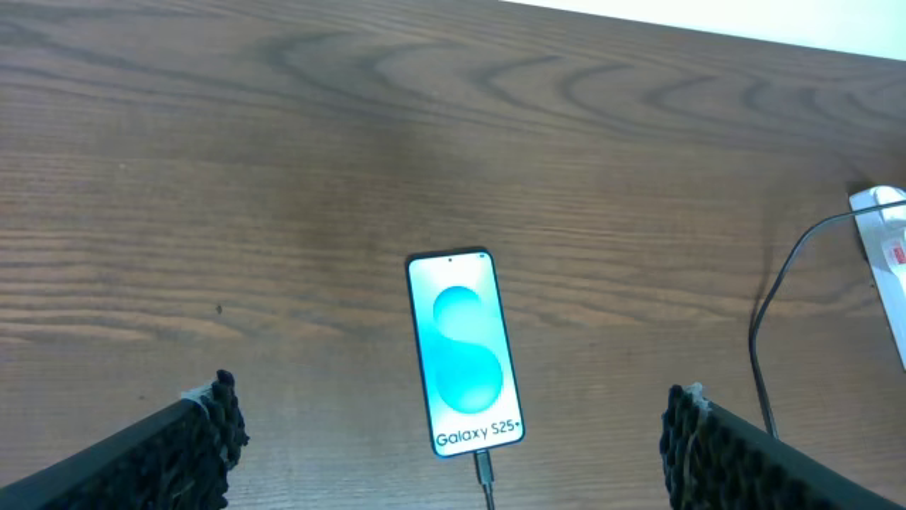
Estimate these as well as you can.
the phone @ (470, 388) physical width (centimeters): 7.3
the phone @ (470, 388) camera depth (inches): 14.2
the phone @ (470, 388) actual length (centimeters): 15.7
